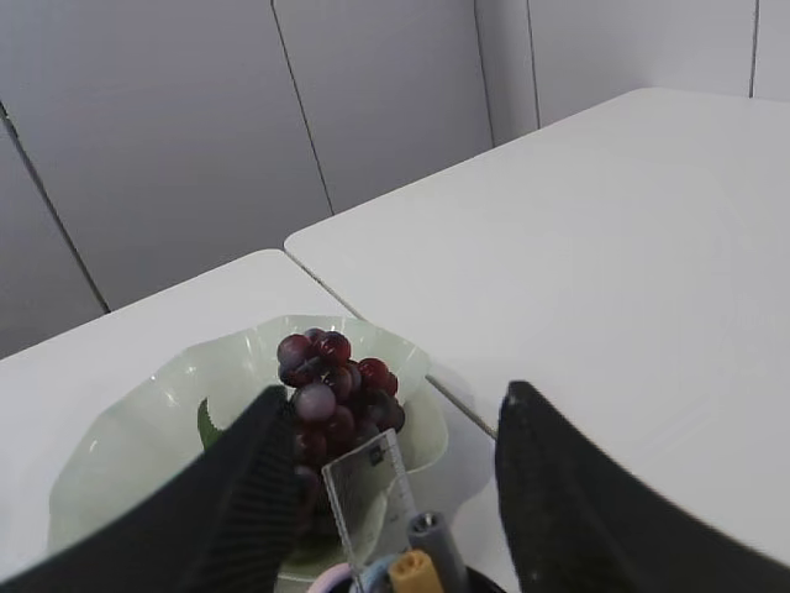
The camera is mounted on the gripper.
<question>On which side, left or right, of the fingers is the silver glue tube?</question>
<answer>Right</answer>
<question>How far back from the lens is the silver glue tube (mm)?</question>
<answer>175 mm</answer>
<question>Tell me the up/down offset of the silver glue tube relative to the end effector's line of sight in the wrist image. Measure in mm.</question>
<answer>Down by 68 mm</answer>
